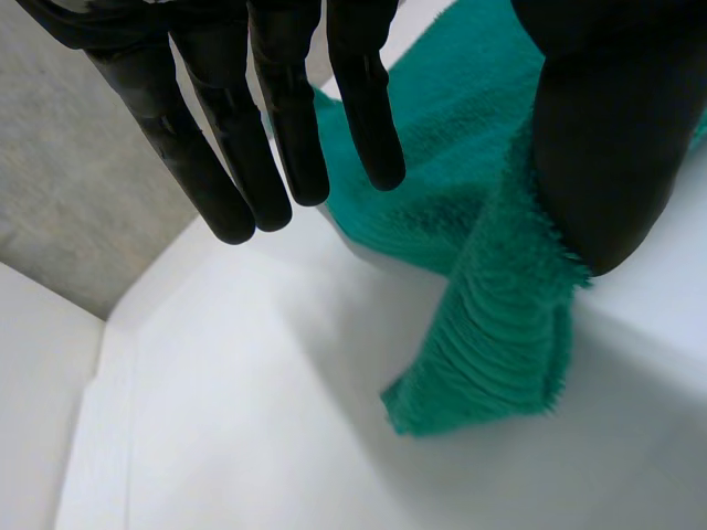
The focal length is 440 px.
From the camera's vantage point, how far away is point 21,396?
353 millimetres

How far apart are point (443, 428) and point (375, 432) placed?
0.031 metres

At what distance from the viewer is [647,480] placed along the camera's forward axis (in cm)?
10.3

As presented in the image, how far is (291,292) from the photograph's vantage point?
0.271 meters

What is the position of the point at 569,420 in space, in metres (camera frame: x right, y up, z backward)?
(0.061, -0.043, -0.123)

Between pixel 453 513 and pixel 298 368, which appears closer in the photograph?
pixel 453 513

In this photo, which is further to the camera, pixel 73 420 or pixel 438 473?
pixel 73 420

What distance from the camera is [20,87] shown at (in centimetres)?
45.2

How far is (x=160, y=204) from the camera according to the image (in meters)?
0.548

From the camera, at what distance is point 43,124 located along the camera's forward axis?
47.1 centimetres

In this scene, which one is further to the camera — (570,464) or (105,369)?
(105,369)

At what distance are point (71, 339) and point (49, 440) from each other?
155mm

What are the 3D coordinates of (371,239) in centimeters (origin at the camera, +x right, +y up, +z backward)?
(1.0, 1.7, -24.8)

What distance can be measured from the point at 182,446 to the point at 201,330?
9.9 centimetres

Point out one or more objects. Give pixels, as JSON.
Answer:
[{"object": "cloth", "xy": [486, 320]}]

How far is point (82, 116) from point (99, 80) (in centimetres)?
4.5

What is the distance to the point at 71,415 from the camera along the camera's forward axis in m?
0.371

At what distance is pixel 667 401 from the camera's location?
0.111 m
